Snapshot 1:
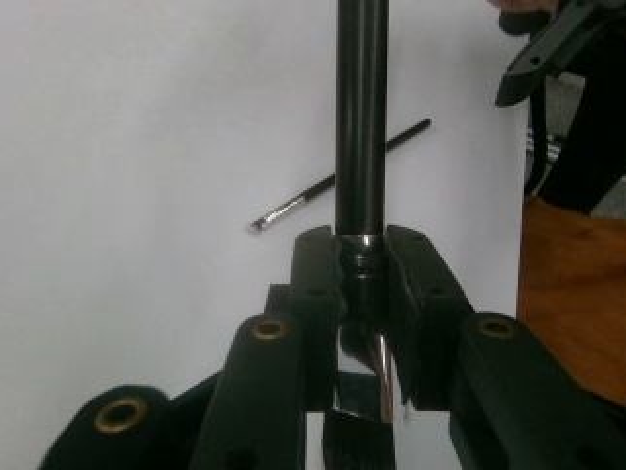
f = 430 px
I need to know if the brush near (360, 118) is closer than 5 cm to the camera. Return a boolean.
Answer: false
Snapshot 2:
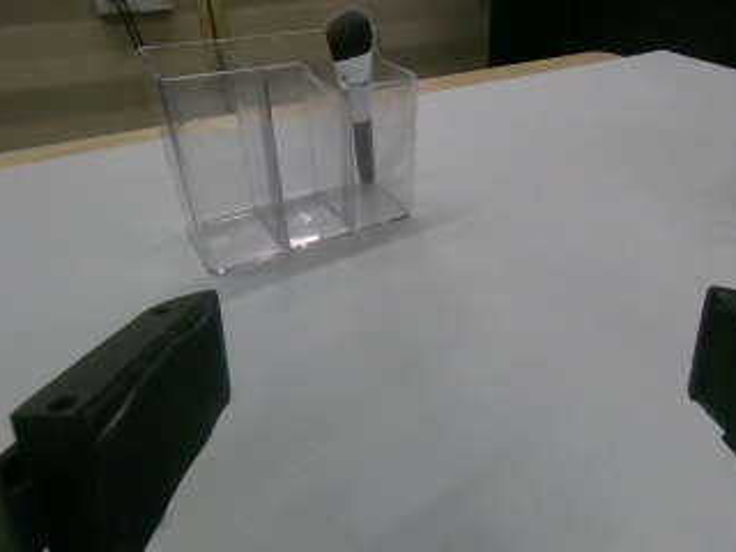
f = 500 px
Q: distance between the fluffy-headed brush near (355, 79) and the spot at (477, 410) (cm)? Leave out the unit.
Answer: 16.7
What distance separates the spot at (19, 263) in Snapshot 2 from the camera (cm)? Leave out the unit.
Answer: 28.8
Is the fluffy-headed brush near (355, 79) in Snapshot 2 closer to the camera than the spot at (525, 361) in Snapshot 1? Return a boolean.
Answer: false
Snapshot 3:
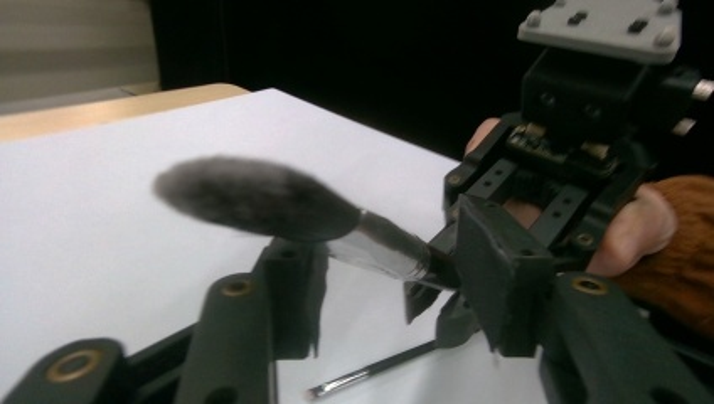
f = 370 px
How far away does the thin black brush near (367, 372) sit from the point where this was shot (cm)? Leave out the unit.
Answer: 21.0
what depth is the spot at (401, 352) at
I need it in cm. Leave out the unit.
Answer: 22.8
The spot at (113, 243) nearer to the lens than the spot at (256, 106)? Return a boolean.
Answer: true
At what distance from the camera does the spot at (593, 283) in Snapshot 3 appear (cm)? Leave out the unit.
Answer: 6.9
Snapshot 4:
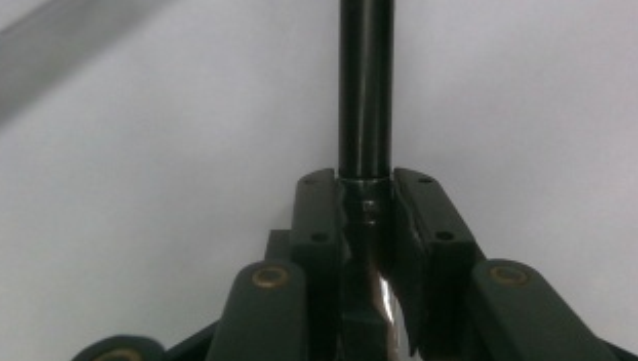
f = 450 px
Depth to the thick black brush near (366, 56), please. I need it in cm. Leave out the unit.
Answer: 8.0
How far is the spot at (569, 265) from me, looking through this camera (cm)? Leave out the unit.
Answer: 13.2
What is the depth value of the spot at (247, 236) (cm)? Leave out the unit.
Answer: 12.2
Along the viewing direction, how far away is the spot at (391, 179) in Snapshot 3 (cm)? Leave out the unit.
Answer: 42.3
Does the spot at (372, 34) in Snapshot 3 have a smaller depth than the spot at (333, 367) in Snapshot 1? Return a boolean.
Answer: false
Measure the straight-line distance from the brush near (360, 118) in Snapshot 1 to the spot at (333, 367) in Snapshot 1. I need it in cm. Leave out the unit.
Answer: 4.6
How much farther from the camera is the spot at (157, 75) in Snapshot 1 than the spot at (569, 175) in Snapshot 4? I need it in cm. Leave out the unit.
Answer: 14.7
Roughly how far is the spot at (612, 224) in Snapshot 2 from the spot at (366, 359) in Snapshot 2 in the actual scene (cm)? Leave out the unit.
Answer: 19.0
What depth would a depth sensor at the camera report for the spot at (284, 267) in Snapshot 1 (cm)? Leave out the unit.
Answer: 22.4
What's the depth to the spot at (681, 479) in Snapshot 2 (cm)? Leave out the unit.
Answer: 17.0
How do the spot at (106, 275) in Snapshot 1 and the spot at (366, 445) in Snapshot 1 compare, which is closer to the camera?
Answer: spot at (366, 445) in Snapshot 1
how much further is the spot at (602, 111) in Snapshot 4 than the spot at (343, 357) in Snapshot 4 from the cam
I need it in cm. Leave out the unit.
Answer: 4.2
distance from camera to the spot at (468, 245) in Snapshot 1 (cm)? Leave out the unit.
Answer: 25.0
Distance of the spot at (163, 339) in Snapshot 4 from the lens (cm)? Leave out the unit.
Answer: 12.1
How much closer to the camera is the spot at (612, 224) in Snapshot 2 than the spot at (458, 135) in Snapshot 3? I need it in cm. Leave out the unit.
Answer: 66.6
